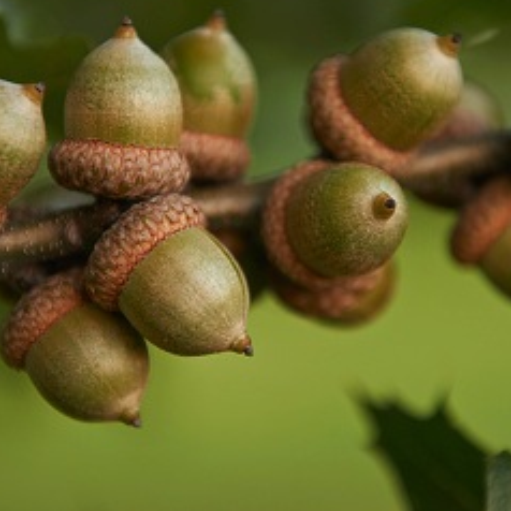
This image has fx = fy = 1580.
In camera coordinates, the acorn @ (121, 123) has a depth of 20.0 centimetres.
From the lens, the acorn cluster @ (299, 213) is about 21.0 centimetres away.
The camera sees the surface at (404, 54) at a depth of 21.4 centimetres.
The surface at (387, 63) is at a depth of 21.5 centimetres.
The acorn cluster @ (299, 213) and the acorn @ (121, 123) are 2.7 centimetres apart.
